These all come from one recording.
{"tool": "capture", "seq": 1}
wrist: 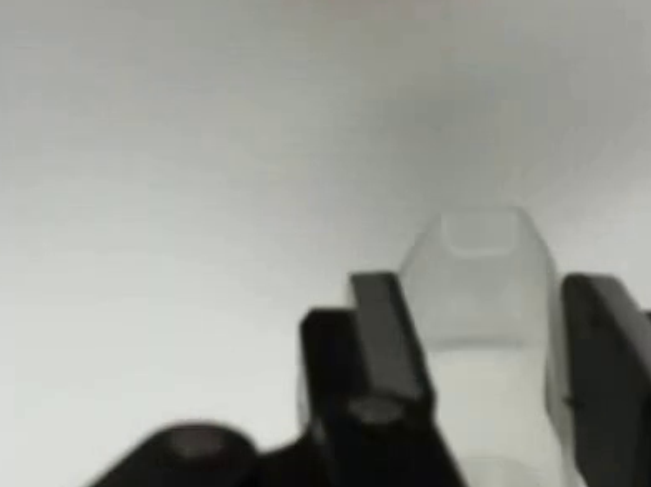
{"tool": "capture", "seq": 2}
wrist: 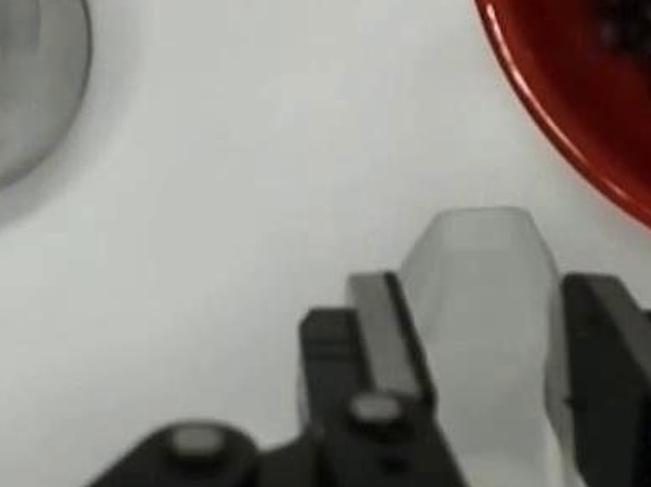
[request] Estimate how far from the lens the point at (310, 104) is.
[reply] 32.9 cm
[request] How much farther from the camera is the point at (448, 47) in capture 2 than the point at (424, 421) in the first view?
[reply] 19.0 cm
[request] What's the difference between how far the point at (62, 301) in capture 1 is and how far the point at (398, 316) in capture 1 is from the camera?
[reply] 21.5 cm
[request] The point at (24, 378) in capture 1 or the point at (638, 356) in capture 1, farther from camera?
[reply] the point at (24, 378) in capture 1
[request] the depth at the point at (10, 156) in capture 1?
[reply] 35.5 cm
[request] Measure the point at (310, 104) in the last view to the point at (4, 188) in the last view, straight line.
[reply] 9.4 cm
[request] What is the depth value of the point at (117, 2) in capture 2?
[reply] 34.0 cm
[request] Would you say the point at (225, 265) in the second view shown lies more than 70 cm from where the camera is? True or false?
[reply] false
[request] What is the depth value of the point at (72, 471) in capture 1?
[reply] 38.7 cm
